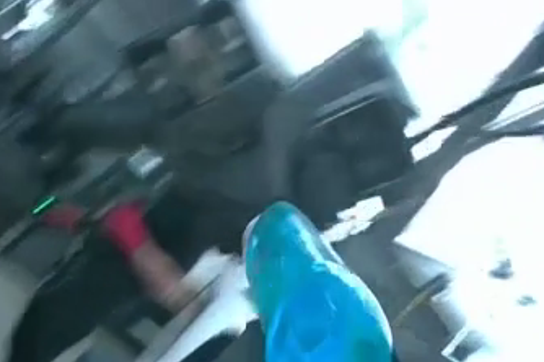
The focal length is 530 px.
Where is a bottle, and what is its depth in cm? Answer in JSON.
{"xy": [324, 322], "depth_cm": 8.5}
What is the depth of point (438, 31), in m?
2.935
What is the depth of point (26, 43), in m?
3.991
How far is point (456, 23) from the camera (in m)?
2.781
